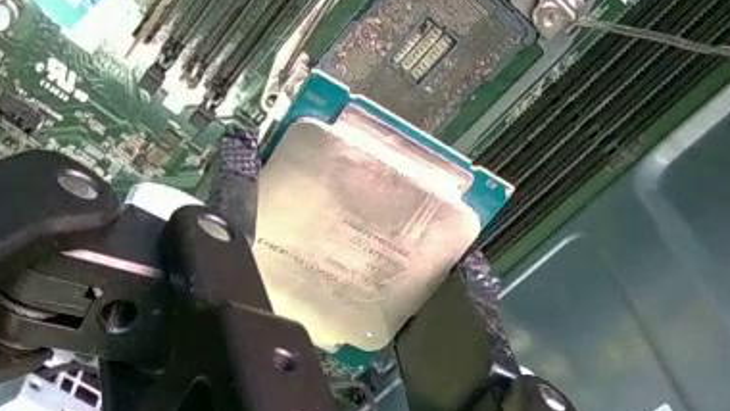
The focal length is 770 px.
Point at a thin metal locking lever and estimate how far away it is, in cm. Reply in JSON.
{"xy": [671, 39], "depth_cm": 25.3}
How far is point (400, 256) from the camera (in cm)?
14.7
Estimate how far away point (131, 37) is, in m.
0.261
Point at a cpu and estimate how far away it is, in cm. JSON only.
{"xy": [381, 217], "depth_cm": 14.3}
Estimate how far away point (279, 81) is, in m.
0.267
